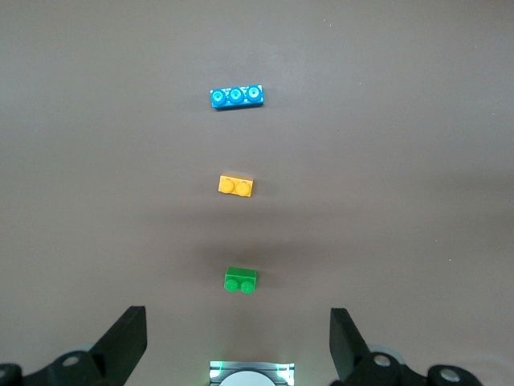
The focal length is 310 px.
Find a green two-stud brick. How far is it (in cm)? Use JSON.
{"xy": [239, 280], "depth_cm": 62.7}
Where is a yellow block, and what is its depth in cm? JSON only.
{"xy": [237, 185], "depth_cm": 59.3}
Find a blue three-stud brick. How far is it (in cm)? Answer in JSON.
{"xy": [237, 96], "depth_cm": 55.3}
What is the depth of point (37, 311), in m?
0.69
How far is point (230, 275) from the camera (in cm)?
63.1
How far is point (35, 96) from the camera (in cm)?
59.6
